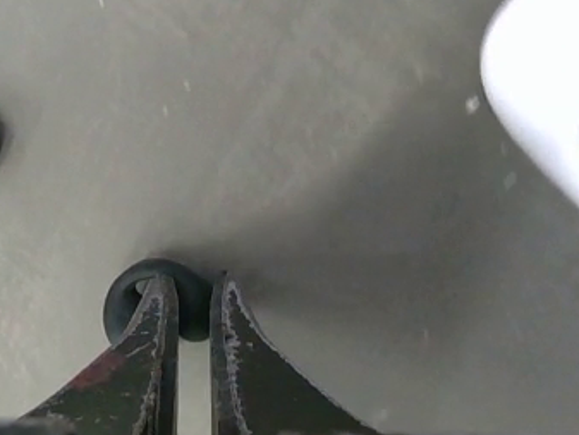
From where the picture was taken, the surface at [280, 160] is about 14 cm away.
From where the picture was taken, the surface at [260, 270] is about 15 cm away.
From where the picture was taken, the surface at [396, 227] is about 14 cm away.
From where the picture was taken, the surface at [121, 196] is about 16 cm away.
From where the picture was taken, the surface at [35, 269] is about 17 cm away.
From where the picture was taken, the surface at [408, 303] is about 14 cm away.
